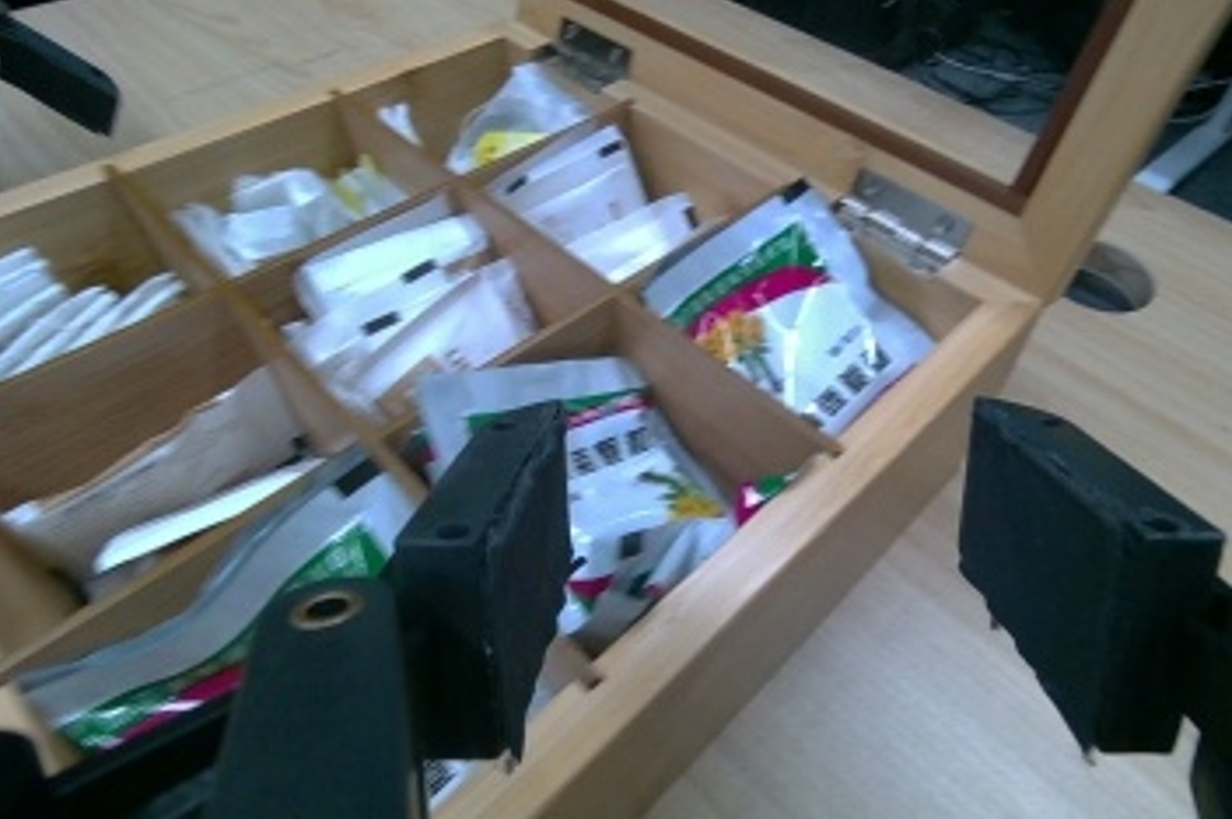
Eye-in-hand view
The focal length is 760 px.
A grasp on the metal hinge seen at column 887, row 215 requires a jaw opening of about 17 millimeters.
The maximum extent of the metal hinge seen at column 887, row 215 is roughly 36 millimeters.
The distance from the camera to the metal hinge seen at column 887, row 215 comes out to 221 millimeters.
